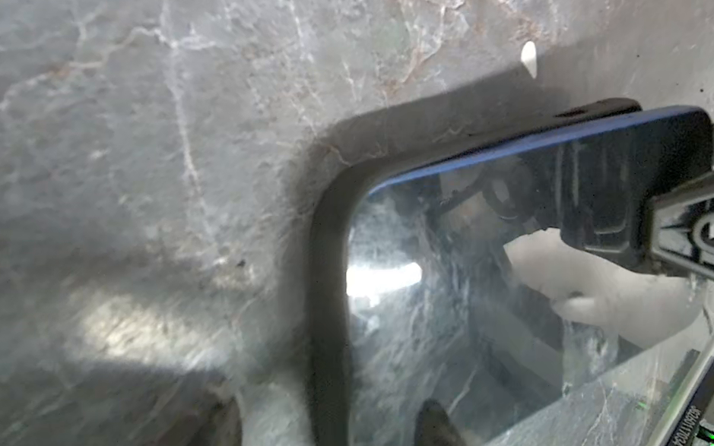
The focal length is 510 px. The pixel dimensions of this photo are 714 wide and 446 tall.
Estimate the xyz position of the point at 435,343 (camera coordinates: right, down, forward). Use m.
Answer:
(0.017, 0.024, 0.121)

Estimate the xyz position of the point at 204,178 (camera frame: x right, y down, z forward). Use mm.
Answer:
(-27, -7, 88)

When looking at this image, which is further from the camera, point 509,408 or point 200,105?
point 509,408

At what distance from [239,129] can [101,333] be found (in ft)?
0.126

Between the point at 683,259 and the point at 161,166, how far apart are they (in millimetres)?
157

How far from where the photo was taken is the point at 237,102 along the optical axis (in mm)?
89

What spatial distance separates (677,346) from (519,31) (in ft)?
0.940

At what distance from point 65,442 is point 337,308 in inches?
1.96

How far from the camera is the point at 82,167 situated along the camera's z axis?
2.87 inches

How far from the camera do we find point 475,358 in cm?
13.1

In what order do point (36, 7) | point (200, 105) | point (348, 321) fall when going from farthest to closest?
1. point (348, 321)
2. point (200, 105)
3. point (36, 7)

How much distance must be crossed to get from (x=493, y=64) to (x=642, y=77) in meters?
0.129

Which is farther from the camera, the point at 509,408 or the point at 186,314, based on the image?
the point at 509,408

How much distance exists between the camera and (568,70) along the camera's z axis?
182 mm

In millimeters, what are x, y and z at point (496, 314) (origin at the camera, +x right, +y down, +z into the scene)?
(33, 19, 132)

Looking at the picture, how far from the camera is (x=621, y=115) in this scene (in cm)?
15.4

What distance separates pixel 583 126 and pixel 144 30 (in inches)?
4.51

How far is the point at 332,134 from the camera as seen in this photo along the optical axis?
0.108 m

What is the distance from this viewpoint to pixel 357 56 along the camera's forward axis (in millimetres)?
108

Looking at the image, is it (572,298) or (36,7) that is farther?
(572,298)

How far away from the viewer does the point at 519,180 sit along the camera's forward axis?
0.416 feet

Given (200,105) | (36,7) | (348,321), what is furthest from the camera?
(348,321)

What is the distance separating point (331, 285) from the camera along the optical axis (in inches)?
4.10
